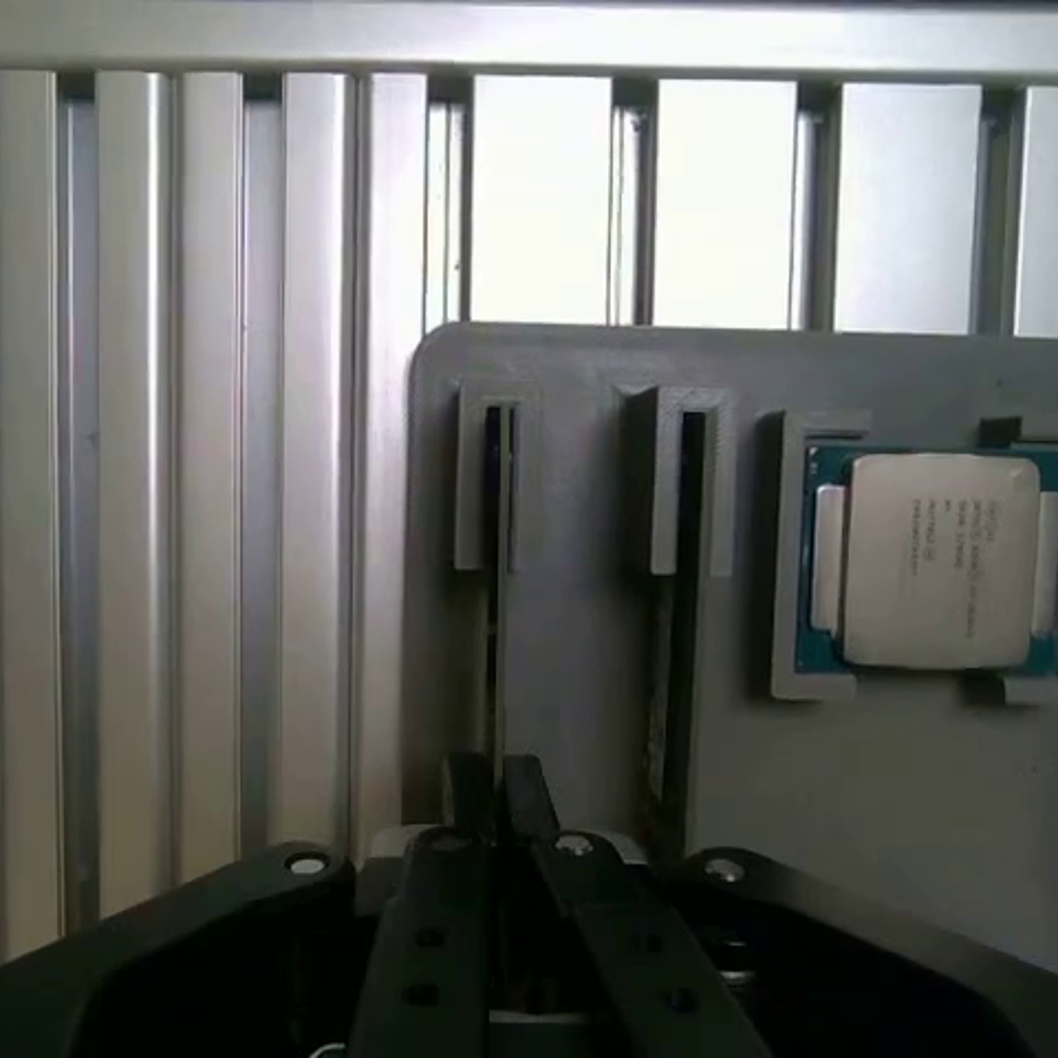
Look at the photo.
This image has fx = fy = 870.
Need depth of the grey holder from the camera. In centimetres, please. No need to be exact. Approximately 18 centimetres.
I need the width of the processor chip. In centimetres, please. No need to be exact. Just about 4 centimetres.
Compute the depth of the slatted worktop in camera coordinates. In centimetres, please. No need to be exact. The camera is 19 centimetres from the slatted worktop.
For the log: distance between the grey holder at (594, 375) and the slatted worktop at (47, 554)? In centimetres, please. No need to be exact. Straight line: 12 centimetres.
